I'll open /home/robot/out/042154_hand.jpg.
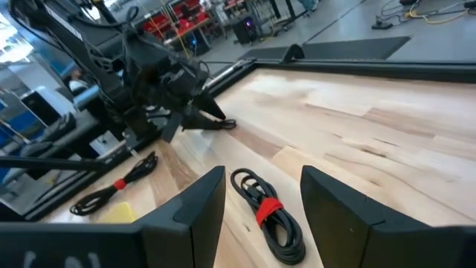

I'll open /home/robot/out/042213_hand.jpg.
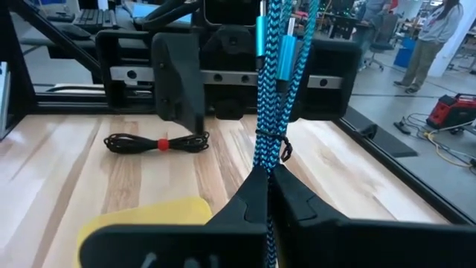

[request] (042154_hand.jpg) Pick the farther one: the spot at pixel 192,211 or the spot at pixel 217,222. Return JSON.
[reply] {"result": "spot at pixel 217,222"}
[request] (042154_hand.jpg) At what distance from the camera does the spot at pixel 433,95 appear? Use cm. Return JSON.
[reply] {"result_cm": 31.0}
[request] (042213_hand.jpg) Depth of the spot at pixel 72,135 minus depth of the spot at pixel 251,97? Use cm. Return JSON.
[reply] {"result_cm": 30.4}
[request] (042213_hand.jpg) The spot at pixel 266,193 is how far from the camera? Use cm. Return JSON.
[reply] {"result_cm": 8.0}
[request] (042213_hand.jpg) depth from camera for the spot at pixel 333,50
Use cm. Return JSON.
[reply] {"result_cm": 18.2}
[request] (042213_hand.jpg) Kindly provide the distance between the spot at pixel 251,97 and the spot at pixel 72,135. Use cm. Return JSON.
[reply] {"result_cm": 46.9}
